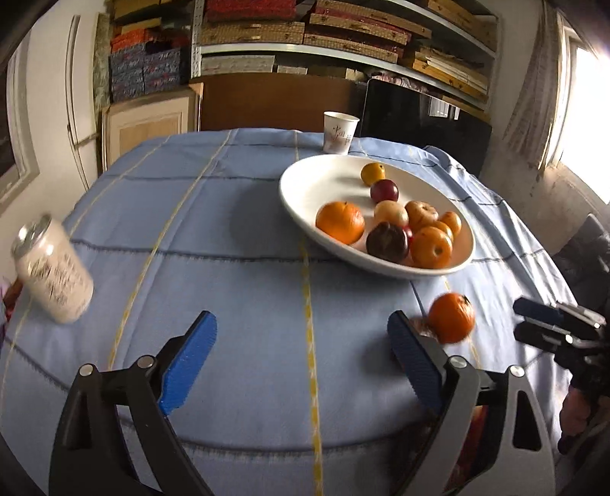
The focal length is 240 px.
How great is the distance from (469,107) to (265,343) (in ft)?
5.769

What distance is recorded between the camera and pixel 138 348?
138 mm

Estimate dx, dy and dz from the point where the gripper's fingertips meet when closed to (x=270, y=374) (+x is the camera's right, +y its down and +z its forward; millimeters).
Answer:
(-21, 50, 14)

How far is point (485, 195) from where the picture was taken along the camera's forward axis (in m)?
0.429

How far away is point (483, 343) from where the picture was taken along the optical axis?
169 mm

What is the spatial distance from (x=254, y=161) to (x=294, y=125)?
90.9 cm

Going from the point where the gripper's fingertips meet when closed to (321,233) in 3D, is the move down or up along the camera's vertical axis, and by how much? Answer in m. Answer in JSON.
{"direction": "up", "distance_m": 0.050}

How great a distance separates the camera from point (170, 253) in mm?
211

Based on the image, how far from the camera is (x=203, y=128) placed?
1057 millimetres

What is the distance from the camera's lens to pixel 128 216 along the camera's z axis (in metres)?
0.242

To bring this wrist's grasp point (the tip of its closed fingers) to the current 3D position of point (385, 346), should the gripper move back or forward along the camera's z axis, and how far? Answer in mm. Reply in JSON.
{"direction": "forward", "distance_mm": 37}

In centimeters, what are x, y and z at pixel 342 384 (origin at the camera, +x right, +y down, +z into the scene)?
(2.9, 9.3, 14.4)

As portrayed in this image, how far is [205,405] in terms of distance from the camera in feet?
0.396

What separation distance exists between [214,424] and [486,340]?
252 mm

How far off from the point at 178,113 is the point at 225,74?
1.040ft

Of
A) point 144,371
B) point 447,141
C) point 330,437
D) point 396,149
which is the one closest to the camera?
point 144,371

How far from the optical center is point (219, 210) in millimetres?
270

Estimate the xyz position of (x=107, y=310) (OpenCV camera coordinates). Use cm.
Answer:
(-17.5, 5.3, 15.3)

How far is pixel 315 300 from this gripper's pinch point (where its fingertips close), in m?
0.065

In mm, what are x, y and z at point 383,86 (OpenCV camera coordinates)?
(421, -852, 937)

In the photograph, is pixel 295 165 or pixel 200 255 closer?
pixel 200 255

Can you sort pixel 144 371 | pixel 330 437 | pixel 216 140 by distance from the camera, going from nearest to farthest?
pixel 144 371 < pixel 330 437 < pixel 216 140

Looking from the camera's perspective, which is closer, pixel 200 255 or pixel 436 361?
pixel 436 361

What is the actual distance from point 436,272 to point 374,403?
4.70 inches

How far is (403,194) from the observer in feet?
1.130

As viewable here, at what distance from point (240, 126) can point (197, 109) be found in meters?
0.255

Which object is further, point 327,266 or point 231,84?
point 231,84
